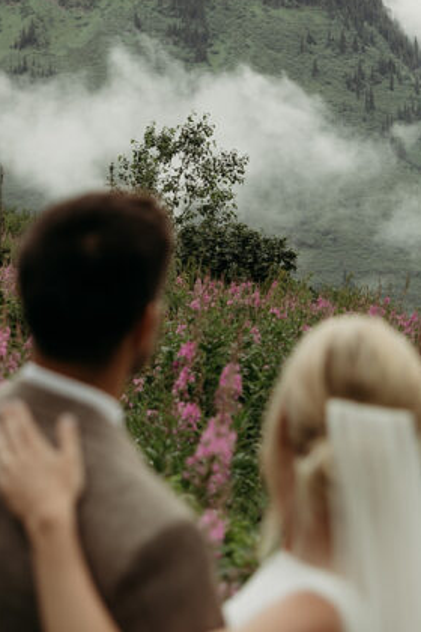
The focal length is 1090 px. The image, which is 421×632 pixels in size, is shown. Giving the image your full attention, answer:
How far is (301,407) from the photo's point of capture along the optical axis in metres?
2.16

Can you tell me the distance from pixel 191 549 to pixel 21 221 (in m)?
42.5

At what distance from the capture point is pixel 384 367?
211cm

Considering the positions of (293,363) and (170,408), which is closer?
(293,363)

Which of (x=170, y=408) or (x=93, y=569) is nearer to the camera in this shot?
(x=93, y=569)

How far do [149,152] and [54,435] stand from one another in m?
44.4

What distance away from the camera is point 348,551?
2.08 meters

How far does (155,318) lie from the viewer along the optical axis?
218 centimetres

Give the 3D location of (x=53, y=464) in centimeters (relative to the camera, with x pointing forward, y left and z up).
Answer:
(193, 27, -25)

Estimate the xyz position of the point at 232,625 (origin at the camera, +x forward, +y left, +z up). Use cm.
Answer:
(221, -4, -60)

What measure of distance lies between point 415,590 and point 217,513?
205cm

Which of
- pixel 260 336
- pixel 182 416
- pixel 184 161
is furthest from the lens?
pixel 184 161

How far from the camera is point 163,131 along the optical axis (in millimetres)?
43795

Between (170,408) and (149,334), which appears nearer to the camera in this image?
(149,334)

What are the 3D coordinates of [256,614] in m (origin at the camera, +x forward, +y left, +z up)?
(2.00, -0.08, -0.53)

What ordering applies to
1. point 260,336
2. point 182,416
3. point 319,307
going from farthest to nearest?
point 319,307 > point 260,336 > point 182,416

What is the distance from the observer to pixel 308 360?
217 cm

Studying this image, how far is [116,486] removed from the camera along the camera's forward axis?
1.96 metres

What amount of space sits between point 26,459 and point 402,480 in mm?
699

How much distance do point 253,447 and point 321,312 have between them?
4367 millimetres

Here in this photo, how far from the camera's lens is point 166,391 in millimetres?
8835

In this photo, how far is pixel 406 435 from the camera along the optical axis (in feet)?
6.84

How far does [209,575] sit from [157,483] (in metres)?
0.19
